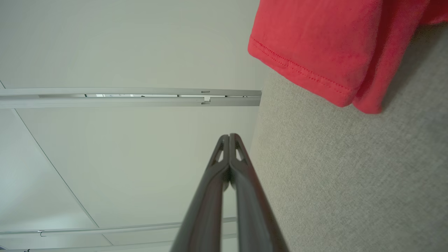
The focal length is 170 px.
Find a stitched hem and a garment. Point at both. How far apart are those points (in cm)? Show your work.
Stitched hem: pixel (338, 93), depth ≈ 13.2 cm
Garment: pixel (331, 43), depth ≈ 11.4 cm
Gap across the image ≈ 3.5 cm
Depth gap = 13.2 - 11.4 = 1.8 cm
Total distance = sqrt(gap across the image^2 + depth gap^2) = sqrt(3.5^2 + 1.8^2) = 3.9 cm
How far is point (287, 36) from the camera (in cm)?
14.6
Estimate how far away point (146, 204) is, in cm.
107.9
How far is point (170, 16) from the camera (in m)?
0.553
